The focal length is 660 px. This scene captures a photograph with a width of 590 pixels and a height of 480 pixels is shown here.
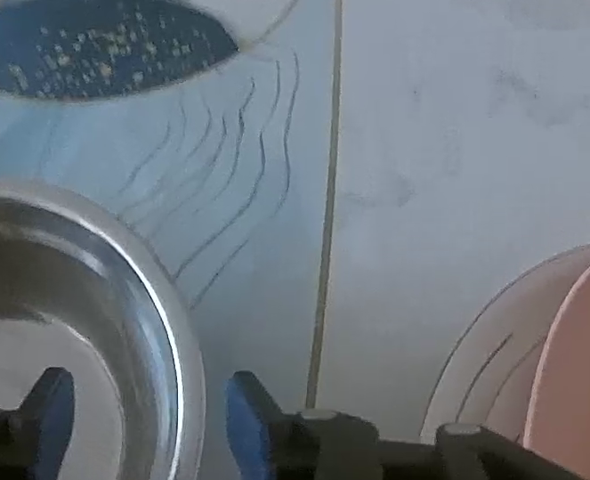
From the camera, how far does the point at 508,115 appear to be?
334 millimetres

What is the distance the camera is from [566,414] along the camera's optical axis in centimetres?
22.2

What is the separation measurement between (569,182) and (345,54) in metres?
0.137

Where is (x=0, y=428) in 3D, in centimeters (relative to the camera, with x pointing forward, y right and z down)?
(8.6, -4.1, 2.8)

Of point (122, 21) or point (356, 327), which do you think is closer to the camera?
point (356, 327)

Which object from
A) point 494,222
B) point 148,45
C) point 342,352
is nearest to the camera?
point 342,352

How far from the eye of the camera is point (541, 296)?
0.245 meters

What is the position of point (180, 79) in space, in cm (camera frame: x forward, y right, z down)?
(34.6, -6.0, -8.6)

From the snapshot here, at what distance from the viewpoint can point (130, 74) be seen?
1.144ft

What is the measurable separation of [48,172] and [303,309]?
5.75 inches

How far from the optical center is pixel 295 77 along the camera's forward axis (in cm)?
34.5

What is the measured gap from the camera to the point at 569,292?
0.765 feet

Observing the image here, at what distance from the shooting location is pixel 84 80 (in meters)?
0.347

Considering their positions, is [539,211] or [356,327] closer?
[356,327]

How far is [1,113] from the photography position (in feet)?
1.104

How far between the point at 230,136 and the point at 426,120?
10.1cm

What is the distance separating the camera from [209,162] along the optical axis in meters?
0.319

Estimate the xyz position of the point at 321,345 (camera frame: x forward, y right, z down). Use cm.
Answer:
(27.4, 1.2, 4.4)

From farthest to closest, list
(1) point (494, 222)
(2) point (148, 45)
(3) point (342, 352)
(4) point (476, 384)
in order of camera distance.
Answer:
(2) point (148, 45), (1) point (494, 222), (3) point (342, 352), (4) point (476, 384)

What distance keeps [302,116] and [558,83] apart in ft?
0.489

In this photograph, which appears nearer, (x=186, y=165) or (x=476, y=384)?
(x=476, y=384)

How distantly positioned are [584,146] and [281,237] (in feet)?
0.555

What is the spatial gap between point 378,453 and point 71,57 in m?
0.329
